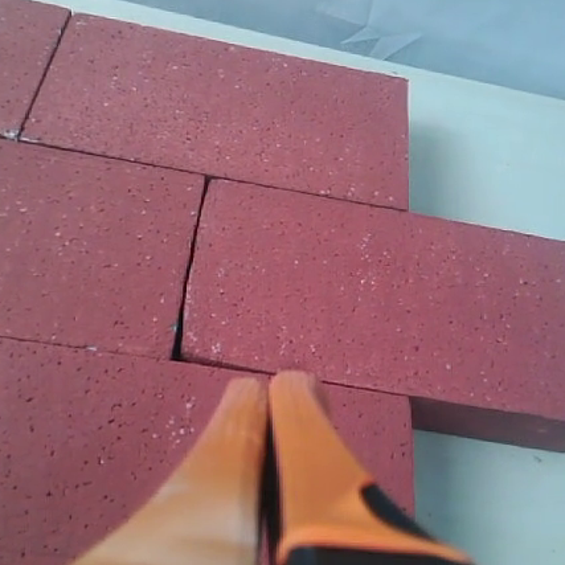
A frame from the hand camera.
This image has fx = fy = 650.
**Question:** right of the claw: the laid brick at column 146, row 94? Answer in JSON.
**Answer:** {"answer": false}

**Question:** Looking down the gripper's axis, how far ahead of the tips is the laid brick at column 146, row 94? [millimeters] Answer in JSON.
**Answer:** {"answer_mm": 323}

